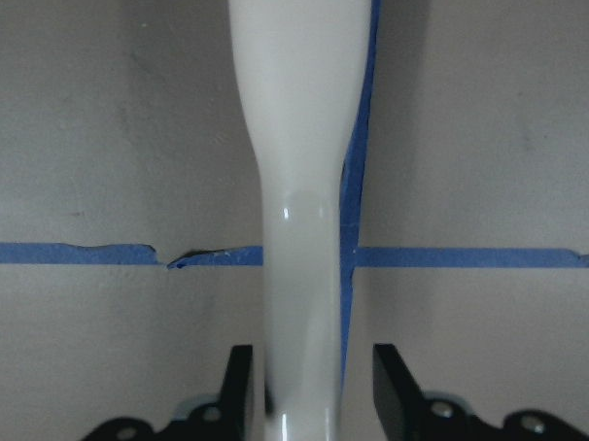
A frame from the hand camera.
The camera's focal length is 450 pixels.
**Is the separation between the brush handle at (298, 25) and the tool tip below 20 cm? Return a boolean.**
true

